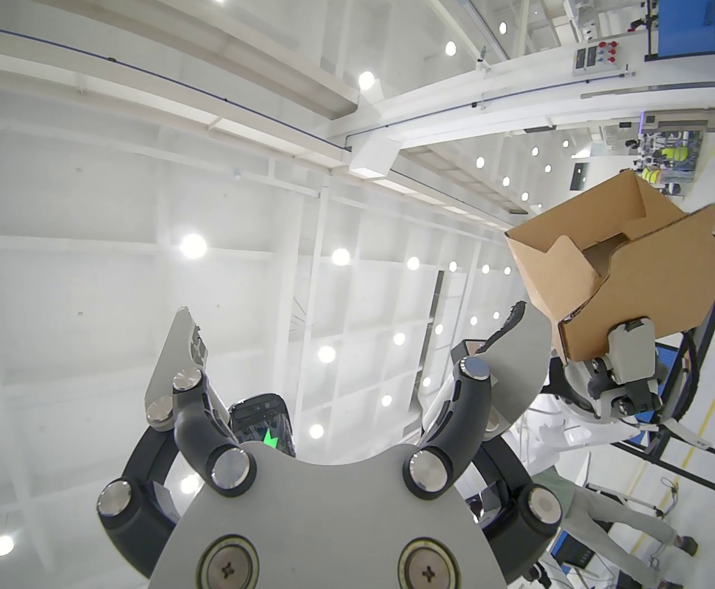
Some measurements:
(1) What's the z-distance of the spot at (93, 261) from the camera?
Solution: 2.69 metres
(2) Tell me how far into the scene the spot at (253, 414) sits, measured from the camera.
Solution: 0.63 metres
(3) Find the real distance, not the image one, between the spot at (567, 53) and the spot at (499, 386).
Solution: 4.20 metres
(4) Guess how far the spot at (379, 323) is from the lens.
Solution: 4.73 metres
